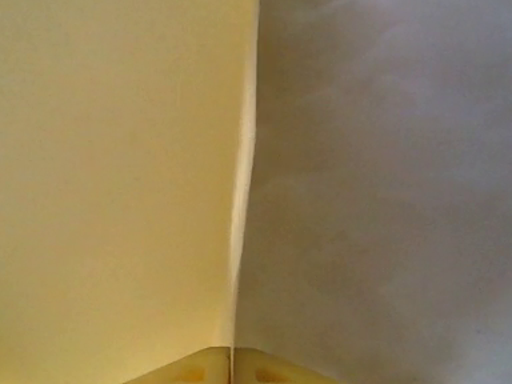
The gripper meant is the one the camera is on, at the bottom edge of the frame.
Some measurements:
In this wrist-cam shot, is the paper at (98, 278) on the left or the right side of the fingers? left
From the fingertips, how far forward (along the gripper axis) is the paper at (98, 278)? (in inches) 1.2 in
